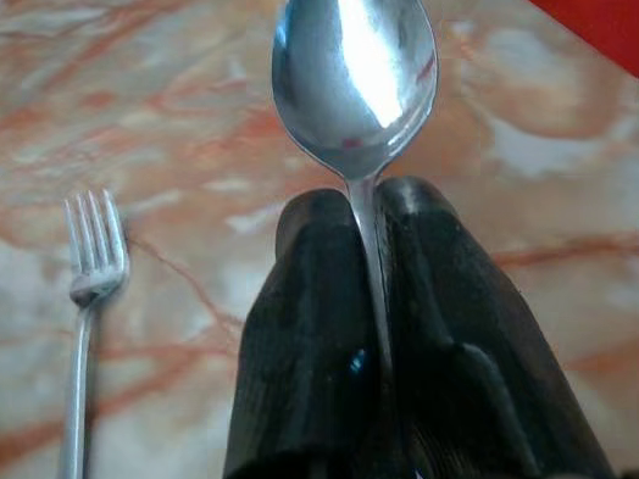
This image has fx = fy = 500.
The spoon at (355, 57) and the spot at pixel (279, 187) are 118mm apart.
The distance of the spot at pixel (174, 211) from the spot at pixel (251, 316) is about 170mm.
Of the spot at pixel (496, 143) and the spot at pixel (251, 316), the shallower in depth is the spot at pixel (251, 316).
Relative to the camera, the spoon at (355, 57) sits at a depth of 106mm.
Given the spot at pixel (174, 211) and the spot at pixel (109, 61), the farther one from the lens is the spot at pixel (109, 61).
